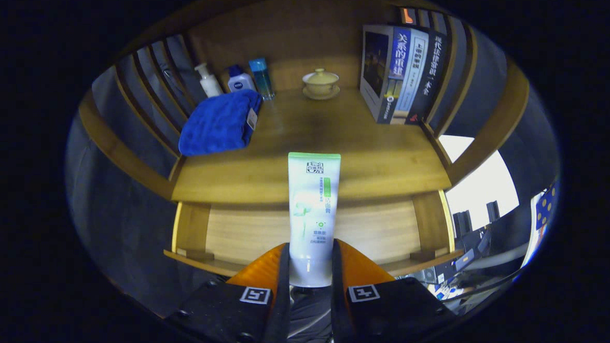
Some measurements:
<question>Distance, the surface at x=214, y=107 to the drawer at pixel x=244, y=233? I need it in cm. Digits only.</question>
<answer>36.3</answer>
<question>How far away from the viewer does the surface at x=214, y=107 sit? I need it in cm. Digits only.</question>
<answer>35.4</answer>
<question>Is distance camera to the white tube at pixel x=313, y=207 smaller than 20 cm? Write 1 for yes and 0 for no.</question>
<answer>1</answer>
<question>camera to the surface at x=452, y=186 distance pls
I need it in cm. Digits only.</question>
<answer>23.4</answer>
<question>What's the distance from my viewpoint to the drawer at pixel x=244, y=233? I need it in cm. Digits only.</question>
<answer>36.4</answer>
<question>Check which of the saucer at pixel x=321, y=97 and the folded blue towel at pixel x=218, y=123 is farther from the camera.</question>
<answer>saucer</answer>
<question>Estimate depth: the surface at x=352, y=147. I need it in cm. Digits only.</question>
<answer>31.4</answer>
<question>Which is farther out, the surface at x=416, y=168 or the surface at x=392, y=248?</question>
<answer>surface at x=392, y=248</answer>
